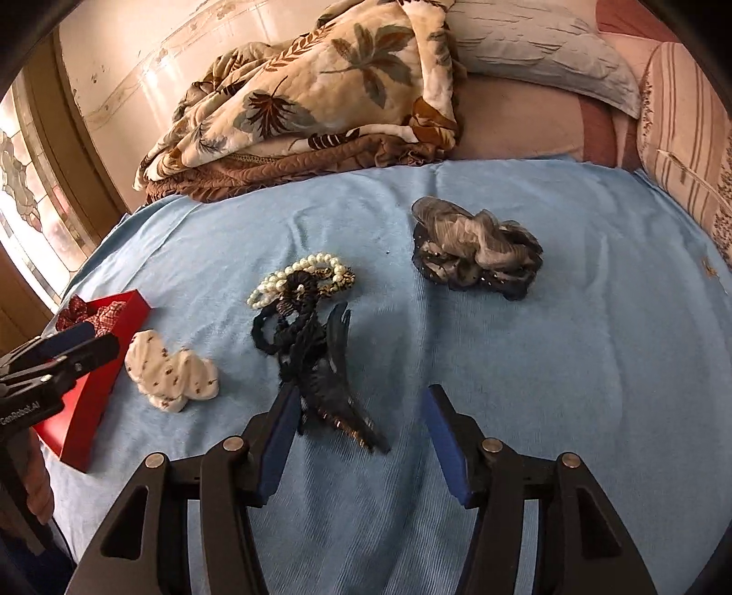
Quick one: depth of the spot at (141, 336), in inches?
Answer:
~6.6 in
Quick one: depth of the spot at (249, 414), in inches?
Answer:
~6.9 in
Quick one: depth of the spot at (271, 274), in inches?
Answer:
~10.4 in
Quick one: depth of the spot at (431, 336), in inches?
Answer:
~7.3 in
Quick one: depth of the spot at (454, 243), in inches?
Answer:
~6.4 in
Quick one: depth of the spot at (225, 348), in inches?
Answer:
~8.7 in
